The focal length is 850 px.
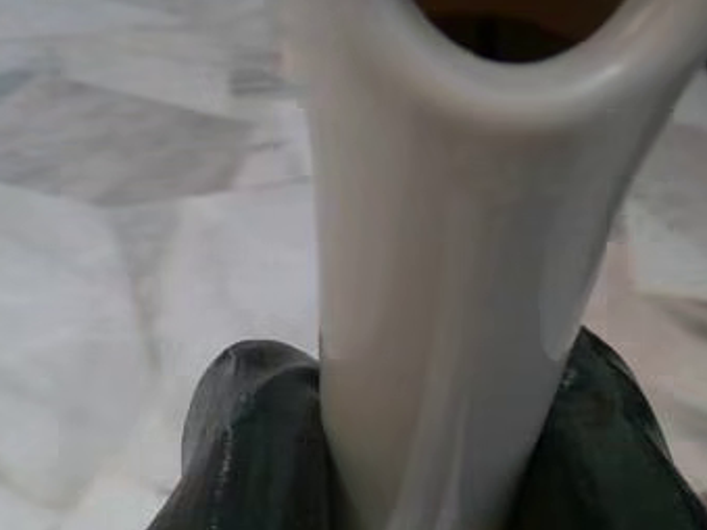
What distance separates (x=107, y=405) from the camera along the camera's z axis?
0.97m

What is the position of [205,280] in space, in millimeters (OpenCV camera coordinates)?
(-199, 22, 1146)

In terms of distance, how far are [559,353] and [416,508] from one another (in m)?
0.02

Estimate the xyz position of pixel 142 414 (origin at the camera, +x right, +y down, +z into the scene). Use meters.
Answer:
(-0.242, 0.171, 0.968)

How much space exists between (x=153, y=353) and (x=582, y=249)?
1.01m

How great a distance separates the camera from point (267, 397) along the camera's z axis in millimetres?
83

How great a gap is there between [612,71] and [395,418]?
1.36 inches

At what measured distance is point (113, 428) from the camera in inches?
37.30

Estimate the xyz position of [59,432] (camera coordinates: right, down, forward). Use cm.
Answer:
(-32.7, 18.7, 93.3)

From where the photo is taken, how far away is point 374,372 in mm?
70

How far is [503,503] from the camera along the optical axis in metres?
0.08

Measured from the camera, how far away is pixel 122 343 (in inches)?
41.09

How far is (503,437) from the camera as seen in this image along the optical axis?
2.88 inches

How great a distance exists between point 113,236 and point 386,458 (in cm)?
116.6

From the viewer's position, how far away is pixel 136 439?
0.94m

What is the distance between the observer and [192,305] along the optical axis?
1.11m
